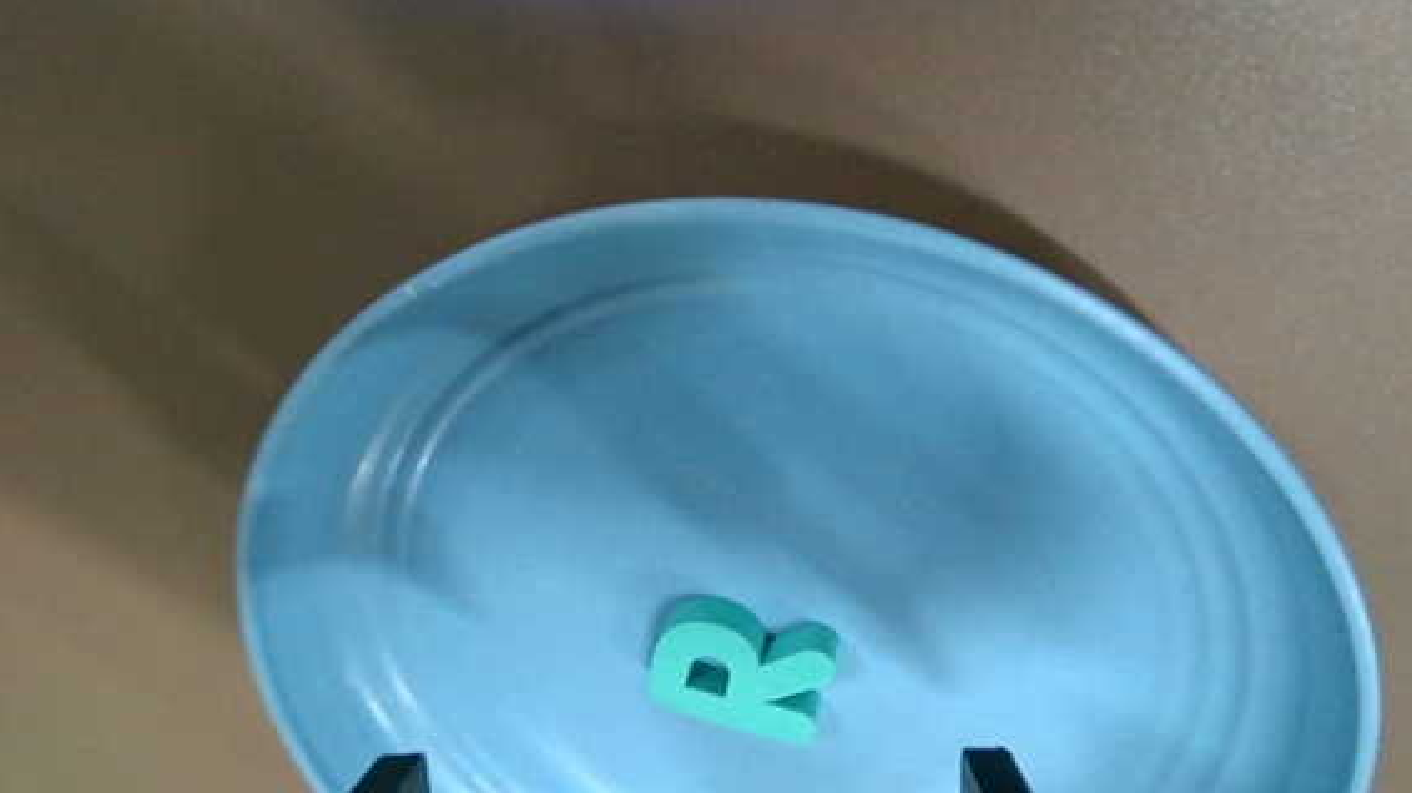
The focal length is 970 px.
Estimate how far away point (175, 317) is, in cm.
17.9
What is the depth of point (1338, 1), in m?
0.123
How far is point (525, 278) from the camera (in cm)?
14.2
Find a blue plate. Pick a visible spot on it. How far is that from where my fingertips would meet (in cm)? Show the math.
Where the fingertips would meet: at (697, 769), depth ≈ 16.4 cm
Blue plate: at (457, 440), depth ≈ 17.0 cm
Forward = object depth - fingertip depth = 17.0 - 16.4 = 0.6 cm
Right of the fingertips ≈ -4.3 cm
Down from the fingertips ≈ -5.6 cm
Straight-line distance = sqrt(forward^2 + right^2 + down^2) = sqrt(0.6^2 + (-4.3)^2 + (-5.6)^2) = 7.1 cm
